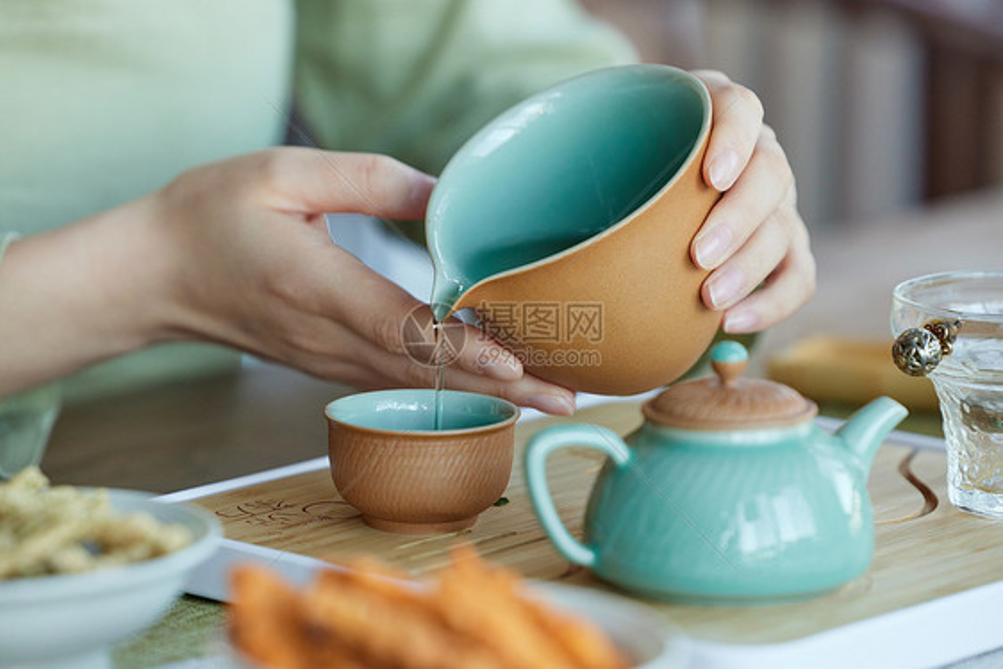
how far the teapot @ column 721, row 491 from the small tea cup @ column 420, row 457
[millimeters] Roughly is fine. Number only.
136
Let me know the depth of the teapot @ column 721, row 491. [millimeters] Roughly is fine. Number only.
676
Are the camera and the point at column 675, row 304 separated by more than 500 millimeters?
Yes.
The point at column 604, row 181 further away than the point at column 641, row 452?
Yes.
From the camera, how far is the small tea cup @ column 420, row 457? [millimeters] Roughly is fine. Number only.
755
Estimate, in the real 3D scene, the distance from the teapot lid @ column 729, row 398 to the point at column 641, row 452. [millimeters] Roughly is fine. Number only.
38
